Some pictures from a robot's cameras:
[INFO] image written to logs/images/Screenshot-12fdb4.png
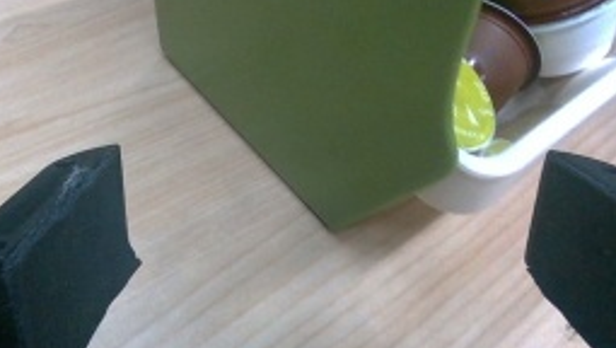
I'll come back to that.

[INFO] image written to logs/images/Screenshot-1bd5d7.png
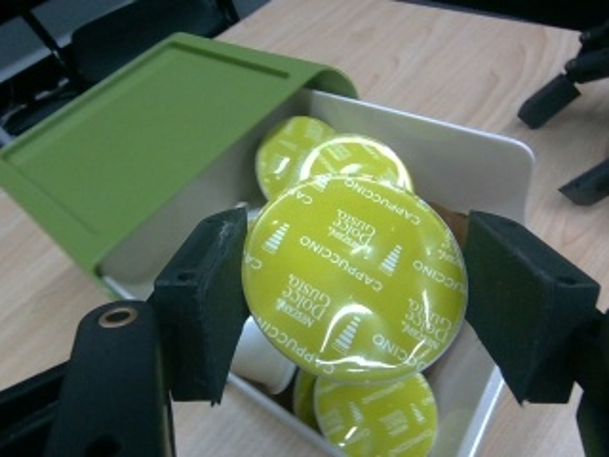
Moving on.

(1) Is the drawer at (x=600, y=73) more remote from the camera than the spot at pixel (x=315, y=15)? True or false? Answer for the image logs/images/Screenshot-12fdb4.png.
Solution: true
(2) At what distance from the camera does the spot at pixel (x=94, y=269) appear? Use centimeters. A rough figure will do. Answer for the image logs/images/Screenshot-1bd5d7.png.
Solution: 15 cm
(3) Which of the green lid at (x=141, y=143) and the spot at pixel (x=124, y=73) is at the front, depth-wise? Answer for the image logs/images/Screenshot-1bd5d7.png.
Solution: the green lid at (x=141, y=143)
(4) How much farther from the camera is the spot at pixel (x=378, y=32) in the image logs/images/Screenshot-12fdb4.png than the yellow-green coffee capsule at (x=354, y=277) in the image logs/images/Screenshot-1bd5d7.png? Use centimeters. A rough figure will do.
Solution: 4 cm
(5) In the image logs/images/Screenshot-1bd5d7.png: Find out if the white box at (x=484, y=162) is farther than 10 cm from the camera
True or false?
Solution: true
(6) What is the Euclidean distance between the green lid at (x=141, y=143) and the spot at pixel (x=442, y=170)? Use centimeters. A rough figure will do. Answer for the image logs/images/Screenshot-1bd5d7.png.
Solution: 14 cm
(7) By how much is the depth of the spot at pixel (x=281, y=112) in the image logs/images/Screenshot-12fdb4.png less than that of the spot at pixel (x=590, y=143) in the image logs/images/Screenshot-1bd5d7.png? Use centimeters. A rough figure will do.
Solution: 12 cm
